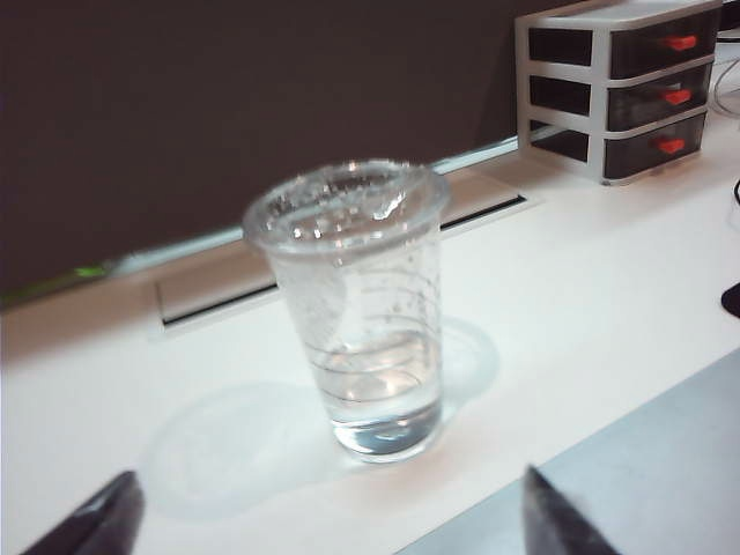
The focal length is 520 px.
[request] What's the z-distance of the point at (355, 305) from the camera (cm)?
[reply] 22.3
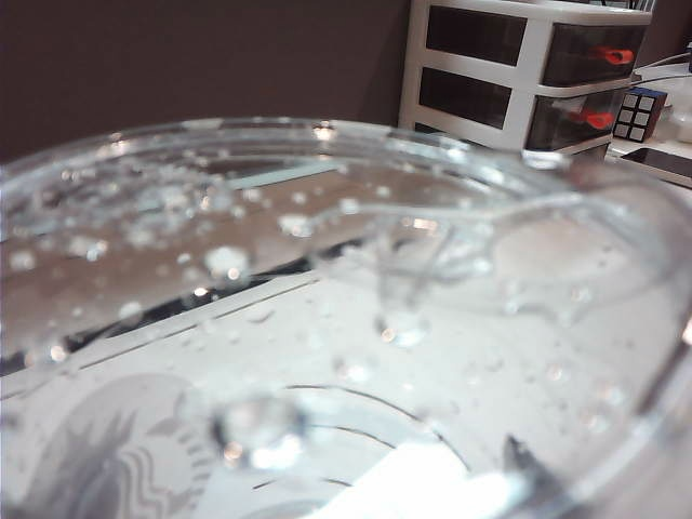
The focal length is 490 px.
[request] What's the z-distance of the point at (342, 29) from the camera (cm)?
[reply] 40.8
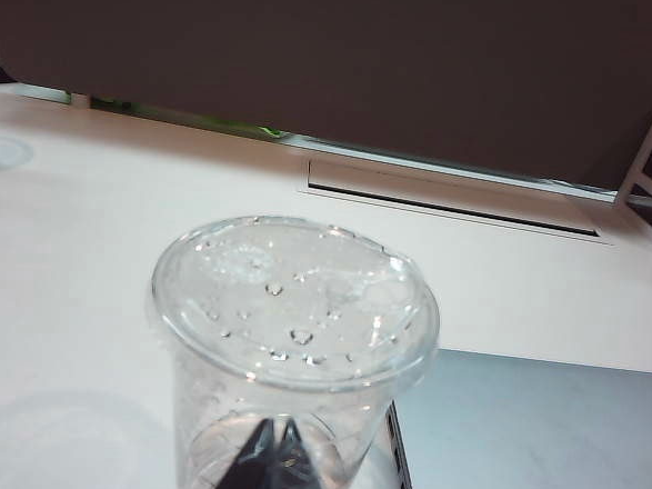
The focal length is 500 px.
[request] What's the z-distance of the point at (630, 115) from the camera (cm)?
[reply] 67.5
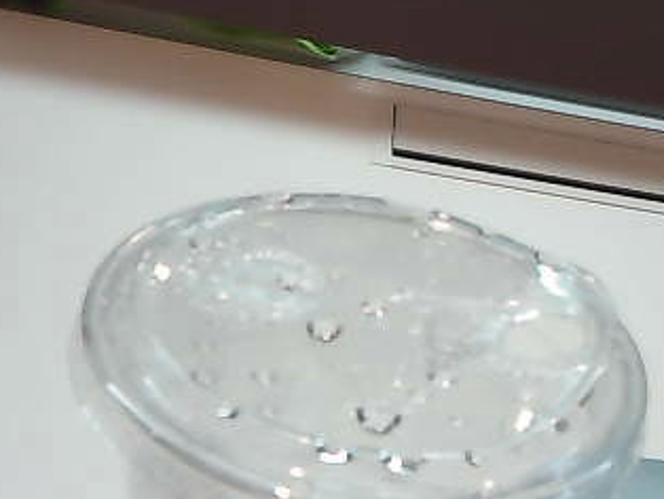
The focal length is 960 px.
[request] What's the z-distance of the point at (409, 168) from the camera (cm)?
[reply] 57.7
